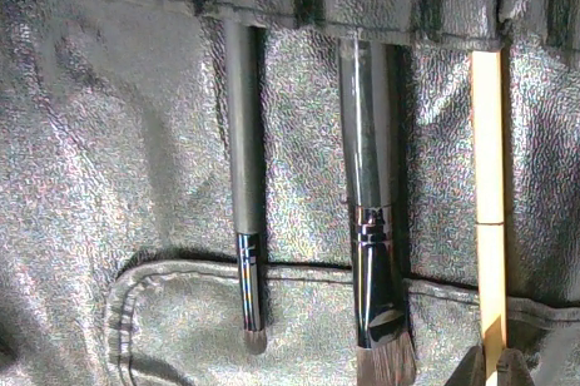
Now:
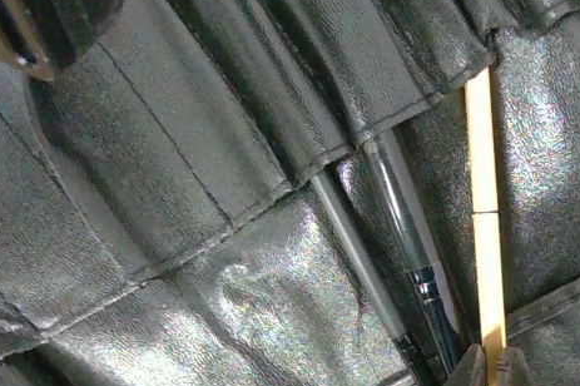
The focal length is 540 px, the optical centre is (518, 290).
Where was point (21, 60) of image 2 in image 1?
out of view
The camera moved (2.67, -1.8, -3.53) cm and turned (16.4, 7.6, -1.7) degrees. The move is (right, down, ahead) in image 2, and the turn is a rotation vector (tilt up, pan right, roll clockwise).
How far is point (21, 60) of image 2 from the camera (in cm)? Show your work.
Same point in image 1: out of view, so can't triangulate
Depth by eye ≈ 8.6 cm
